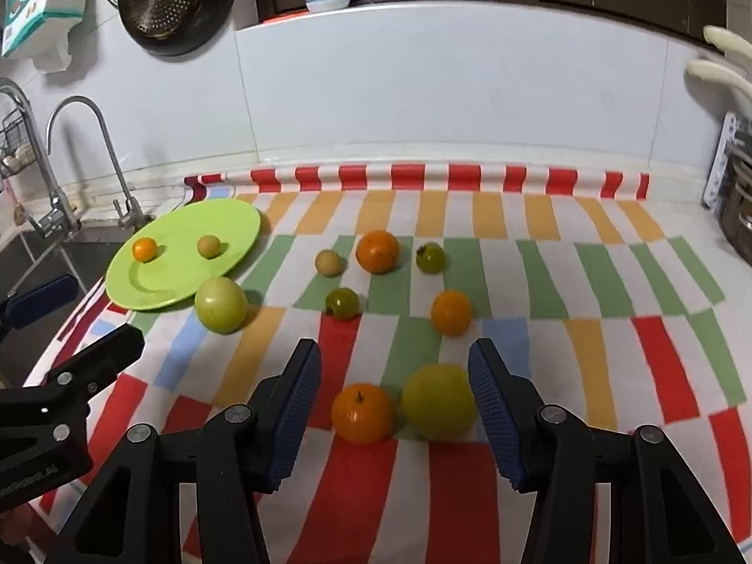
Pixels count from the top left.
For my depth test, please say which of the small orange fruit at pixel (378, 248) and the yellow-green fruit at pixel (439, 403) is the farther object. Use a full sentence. Of the two, the small orange fruit at pixel (378, 248) and the yellow-green fruit at pixel (439, 403), the farther is the small orange fruit.
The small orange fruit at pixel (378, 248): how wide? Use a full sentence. Measured across, the small orange fruit at pixel (378, 248) comes to 1.6 inches.
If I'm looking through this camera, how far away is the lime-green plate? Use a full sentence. Relative to the camera, the lime-green plate sits at a depth of 13.6 inches.
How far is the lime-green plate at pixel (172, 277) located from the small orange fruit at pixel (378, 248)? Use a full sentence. The 3D distance between the lime-green plate at pixel (172, 277) and the small orange fruit at pixel (378, 248) comes to 9.6 inches.
